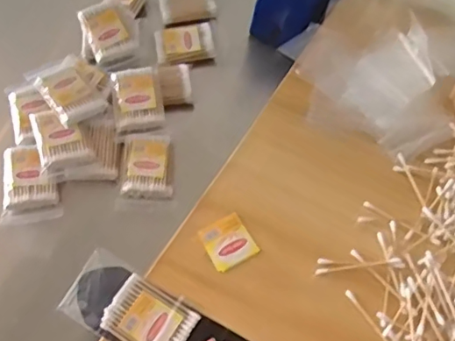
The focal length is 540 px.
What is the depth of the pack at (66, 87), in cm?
63.2
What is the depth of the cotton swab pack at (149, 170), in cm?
60.3
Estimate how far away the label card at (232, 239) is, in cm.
50.5
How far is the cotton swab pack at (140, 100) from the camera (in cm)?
63.2
